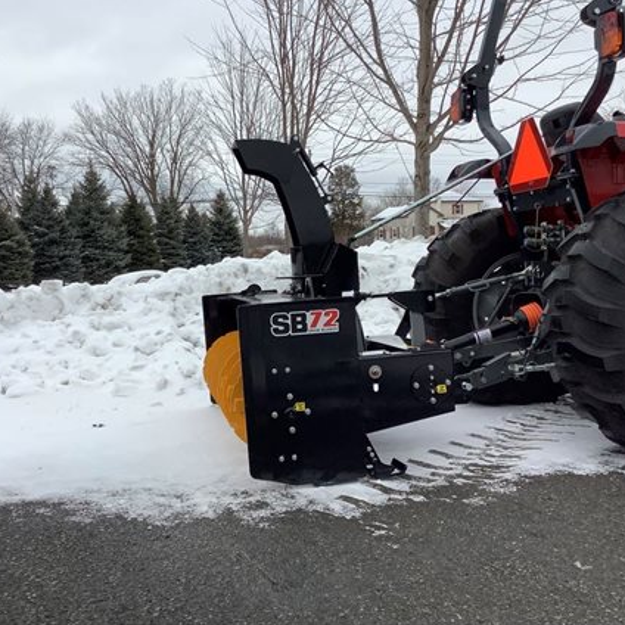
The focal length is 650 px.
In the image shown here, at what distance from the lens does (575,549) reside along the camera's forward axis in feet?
7.92

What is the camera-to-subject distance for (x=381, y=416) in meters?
3.14

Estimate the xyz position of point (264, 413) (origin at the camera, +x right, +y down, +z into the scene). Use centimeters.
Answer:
(-21, 44, 286)

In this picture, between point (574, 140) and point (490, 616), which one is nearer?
point (490, 616)

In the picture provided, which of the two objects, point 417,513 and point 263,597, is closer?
point 263,597

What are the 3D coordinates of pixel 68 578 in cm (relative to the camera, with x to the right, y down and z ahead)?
(-86, 93, 228)

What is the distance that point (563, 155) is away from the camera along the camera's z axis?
355cm

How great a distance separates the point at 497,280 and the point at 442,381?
1.16 metres

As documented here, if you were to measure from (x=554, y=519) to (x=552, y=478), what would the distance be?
0.50m

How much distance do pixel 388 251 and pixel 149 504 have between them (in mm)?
7385

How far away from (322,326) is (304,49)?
807cm

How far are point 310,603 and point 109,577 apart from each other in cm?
73

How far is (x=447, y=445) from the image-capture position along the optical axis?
12.1 feet

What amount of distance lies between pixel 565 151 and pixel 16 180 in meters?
42.3

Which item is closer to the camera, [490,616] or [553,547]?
[490,616]

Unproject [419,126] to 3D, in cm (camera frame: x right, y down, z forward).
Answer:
(145, -253, 885)

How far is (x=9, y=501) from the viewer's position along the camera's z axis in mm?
2986

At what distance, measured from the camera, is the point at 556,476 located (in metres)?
3.15

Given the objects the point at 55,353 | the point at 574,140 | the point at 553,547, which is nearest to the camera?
the point at 553,547

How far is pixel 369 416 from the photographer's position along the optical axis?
3.11 metres

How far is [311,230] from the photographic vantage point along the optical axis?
3.31 metres

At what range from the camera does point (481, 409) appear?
449cm

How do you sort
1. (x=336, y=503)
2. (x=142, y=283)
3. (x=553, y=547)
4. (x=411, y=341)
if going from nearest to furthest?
(x=553, y=547) → (x=336, y=503) → (x=411, y=341) → (x=142, y=283)
